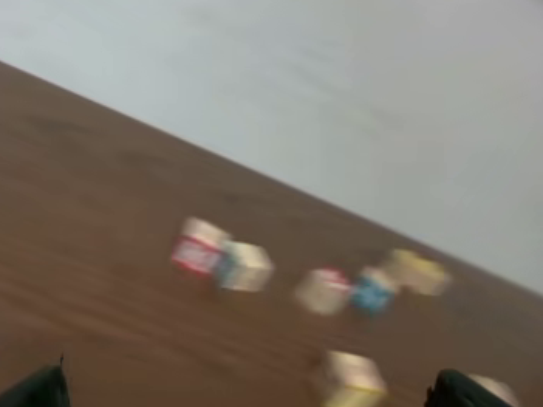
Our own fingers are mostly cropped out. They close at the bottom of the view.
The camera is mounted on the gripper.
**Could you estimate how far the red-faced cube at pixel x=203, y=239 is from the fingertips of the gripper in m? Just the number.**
0.321

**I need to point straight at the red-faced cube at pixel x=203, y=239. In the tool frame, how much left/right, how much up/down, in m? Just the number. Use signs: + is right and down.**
[-0.039, 0.127]

